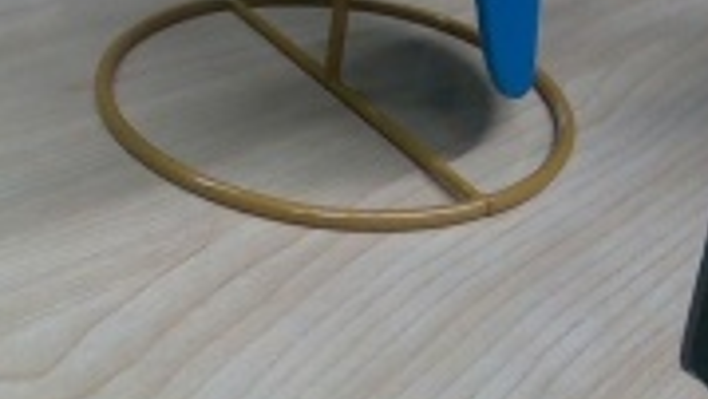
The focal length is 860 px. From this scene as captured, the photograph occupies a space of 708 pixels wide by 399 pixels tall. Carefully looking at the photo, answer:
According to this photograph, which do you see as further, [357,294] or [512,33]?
[512,33]

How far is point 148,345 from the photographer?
0.616 ft

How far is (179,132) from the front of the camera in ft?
0.862

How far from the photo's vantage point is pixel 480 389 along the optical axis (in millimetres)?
195

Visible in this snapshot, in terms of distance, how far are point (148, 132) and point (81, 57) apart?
0.193 ft

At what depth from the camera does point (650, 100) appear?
326mm

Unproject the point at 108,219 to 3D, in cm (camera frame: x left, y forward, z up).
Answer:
(6.6, 22.2, -0.5)

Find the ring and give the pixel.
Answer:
[330,124]

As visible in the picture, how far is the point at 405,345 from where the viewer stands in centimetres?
20.2

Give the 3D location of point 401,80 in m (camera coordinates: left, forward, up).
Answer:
(-0.016, 0.312, 0.042)

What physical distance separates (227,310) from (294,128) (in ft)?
0.288

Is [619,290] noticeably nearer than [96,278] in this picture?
No

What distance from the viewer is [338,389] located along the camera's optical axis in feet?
0.616

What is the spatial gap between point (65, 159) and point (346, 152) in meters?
0.085

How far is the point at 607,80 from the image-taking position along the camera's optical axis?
0.334 metres

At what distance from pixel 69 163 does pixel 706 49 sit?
262 millimetres

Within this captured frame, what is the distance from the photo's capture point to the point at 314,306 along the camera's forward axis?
0.208m
